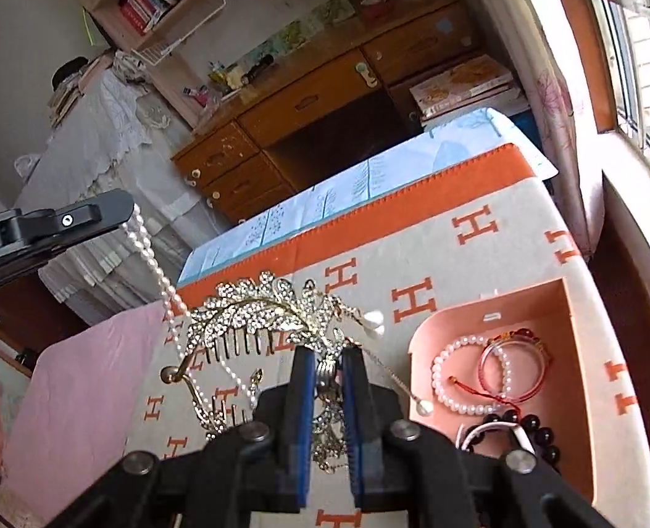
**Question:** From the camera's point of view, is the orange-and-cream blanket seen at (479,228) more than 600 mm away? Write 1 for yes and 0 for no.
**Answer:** 0

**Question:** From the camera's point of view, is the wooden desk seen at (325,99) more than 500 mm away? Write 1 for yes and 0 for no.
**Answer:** 1

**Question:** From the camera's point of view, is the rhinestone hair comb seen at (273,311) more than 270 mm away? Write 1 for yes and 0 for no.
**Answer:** 0

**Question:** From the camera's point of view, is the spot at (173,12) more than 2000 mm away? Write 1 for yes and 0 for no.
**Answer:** 0

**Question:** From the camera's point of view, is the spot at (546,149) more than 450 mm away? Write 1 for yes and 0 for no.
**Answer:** 1

